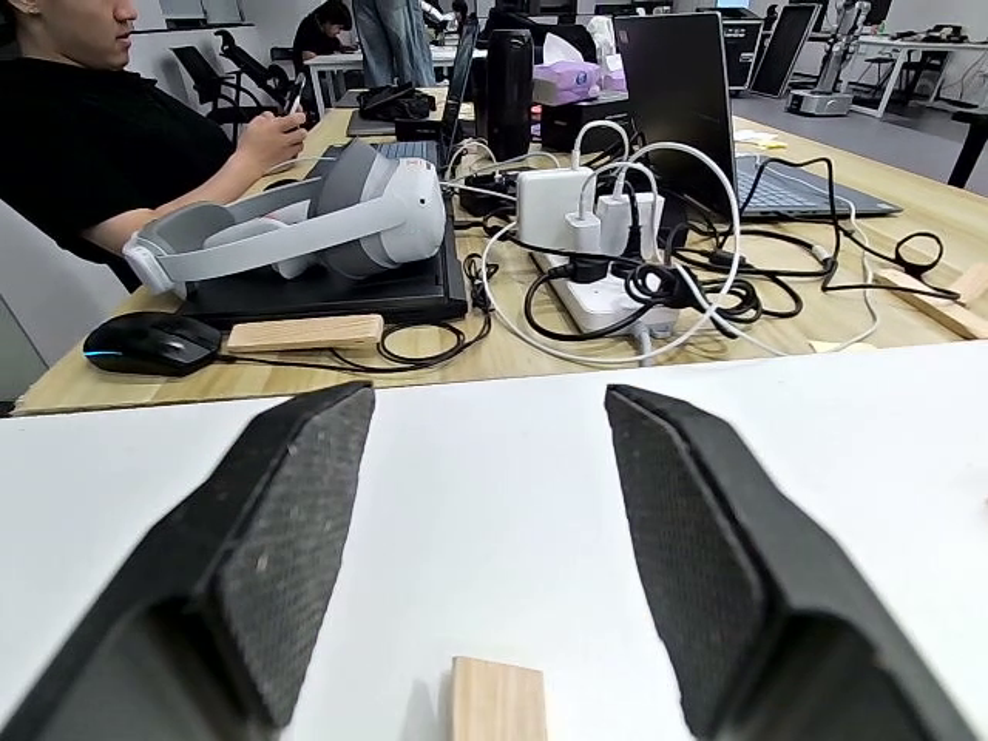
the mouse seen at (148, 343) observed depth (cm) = 35
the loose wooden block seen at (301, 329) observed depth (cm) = 37
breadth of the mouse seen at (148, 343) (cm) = 5
